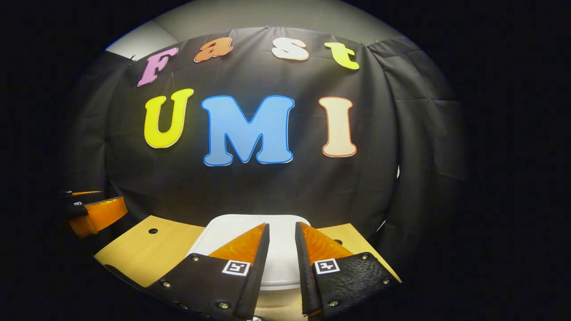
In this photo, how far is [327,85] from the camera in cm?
53.1

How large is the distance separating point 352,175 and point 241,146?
1.628ft

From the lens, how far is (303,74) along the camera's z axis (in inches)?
20.00

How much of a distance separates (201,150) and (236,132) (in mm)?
153

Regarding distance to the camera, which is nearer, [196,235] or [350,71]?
[196,235]

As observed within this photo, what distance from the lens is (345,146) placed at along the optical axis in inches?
22.63

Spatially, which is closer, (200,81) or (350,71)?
(200,81)

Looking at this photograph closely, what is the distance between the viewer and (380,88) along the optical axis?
0.55 metres

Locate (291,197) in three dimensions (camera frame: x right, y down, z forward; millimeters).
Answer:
(30, 151, 566)

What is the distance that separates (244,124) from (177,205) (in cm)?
49.9

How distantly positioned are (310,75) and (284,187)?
563mm

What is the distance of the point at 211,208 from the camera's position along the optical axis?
51.1cm

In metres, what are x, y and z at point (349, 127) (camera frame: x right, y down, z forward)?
(0.294, -0.186, 0.570)

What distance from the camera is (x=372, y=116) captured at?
571 mm

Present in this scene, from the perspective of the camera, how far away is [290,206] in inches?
22.55

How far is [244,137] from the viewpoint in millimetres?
480

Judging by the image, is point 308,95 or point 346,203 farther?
point 346,203

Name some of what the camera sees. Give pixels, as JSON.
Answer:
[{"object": "white garbage bin", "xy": [285, 250]}]
